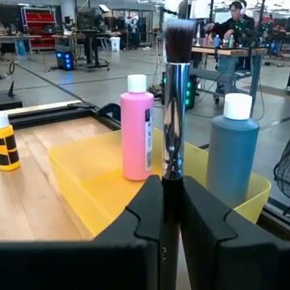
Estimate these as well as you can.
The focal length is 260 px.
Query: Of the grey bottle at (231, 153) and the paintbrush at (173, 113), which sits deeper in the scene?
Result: grey bottle
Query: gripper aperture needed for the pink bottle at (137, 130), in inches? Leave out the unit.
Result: 1.8
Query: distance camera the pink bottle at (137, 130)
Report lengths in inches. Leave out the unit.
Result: 15.0
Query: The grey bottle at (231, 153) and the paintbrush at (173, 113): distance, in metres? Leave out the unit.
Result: 0.151
